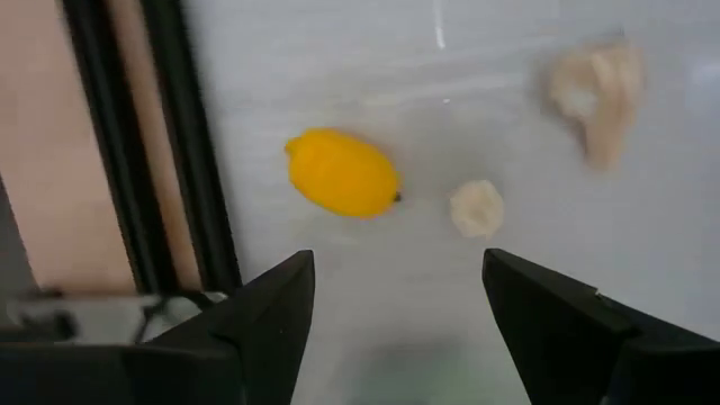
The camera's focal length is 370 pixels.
If the yellow lemon were exchanged with the garlic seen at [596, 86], would the yellow lemon have to travel rightward in the camera's view? -> yes
If the photo were cut along a vertical line running between the yellow lemon and the garlic, which piece would hold the yellow lemon, the right or left one? -> left
In a top-to-bottom list of what's in the photo, would the garlic be placed ahead of the yellow lemon? -> yes
After a quarter turn clockwise of the image, which of the garlic or the yellow lemon lies closer to the right edge? -> the garlic
